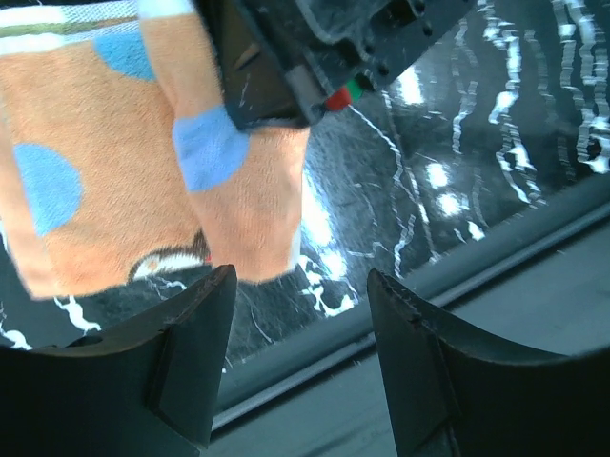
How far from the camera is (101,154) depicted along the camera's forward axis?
0.549ft

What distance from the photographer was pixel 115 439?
0.06m

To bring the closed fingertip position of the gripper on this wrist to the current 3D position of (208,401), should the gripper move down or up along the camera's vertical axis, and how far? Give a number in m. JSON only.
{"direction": "down", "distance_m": 0.033}

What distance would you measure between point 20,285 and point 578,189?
357 mm

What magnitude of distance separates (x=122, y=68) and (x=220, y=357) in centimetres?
13.2

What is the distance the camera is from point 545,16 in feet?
0.73

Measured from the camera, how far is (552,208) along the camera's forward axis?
0.26 m

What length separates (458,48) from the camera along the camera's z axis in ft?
0.71

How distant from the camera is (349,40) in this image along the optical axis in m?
0.07

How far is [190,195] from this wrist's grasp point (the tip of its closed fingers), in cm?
6.6

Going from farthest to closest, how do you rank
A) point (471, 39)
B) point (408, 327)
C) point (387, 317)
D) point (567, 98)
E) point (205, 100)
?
point (567, 98)
point (471, 39)
point (205, 100)
point (387, 317)
point (408, 327)

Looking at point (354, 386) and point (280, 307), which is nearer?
point (280, 307)

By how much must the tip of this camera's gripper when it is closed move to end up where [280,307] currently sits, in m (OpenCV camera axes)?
(-0.014, 0.028, 0.083)

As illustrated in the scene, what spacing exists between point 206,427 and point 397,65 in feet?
0.37

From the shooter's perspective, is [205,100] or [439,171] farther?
[439,171]

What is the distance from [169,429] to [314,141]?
0.17m

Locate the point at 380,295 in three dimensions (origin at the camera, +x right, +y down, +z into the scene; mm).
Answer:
(26, 23, 132)

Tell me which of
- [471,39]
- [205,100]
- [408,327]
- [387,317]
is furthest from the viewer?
[471,39]

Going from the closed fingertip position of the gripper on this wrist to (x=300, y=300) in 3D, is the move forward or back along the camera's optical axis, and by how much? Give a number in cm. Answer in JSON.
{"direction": "forward", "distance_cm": 8.5}

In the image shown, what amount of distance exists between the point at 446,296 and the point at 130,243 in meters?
0.21

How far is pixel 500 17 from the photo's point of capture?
0.713 ft

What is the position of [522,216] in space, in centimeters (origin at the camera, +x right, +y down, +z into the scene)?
(15.1, -1.1, 25.8)

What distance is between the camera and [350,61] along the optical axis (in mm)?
78

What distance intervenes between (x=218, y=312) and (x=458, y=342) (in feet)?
0.25

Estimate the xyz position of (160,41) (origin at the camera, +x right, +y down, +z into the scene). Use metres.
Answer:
(-0.054, -0.070, 0.136)

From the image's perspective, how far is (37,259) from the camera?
0.16 metres

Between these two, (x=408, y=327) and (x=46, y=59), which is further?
(x=46, y=59)
